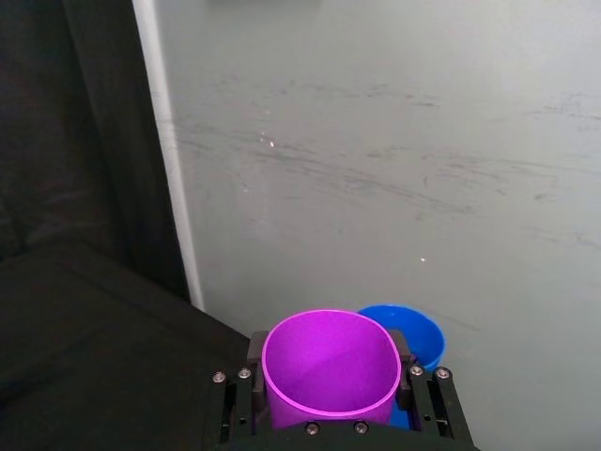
For the surface at column 316, row 282 and the purple cup near column 329, row 367, how much farther from the camera is the first? Use a full sentence.
In this image, the surface at column 316, row 282 is behind the purple cup near column 329, row 367 by roughly 603 millimeters.
how far the purple cup near column 329, row 367 from the surface at column 185, row 425
Use a full sentence.
Measured in 3D, the distance from the purple cup near column 329, row 367 to the surface at column 185, row 425 is 282 millimeters.
Who's farther from the camera here, the surface at column 382, row 282 or the surface at column 208, row 248? Use a full sentence.
In terms of distance to the camera, between the surface at column 382, row 282 and the surface at column 208, row 248 the larger belongs to the surface at column 208, row 248.
If I'm looking through this camera, how far away is the surface at column 459, row 425? Use a full sentence.
The camera is separated from the surface at column 459, row 425 by 121 millimeters.
Okay, how far behind the surface at column 185, row 425 does the surface at column 551, row 432 sit? Use a full sentence.
Along the optical axis, the surface at column 551, row 432 is offset behind the surface at column 185, row 425 by 182 millimeters.
What's the camera depth reading for the surface at column 577, row 371? Use a full sentence.
Looking through the camera, the surface at column 577, row 371 is about 501 millimeters away.
